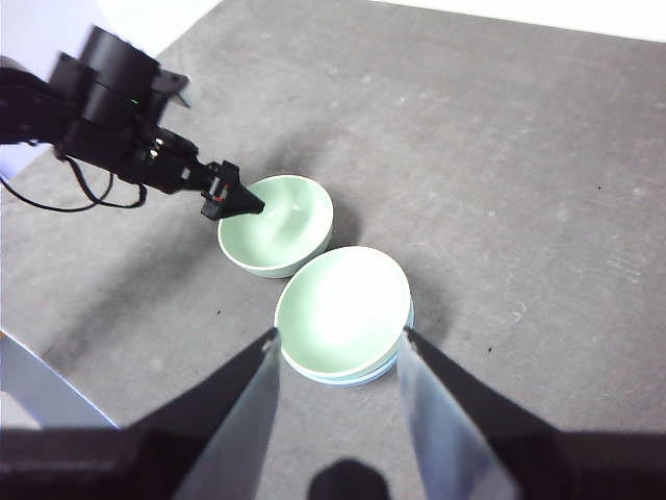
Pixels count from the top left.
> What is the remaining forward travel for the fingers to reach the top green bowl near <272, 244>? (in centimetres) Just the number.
42.1
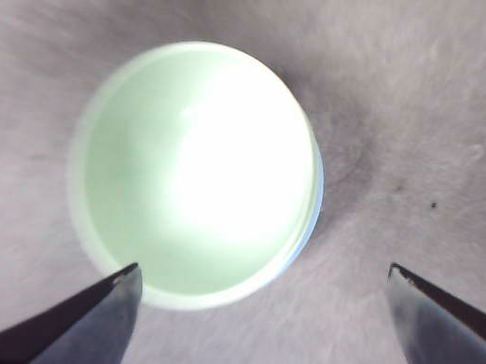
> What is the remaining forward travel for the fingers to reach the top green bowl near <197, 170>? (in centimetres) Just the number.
16.1
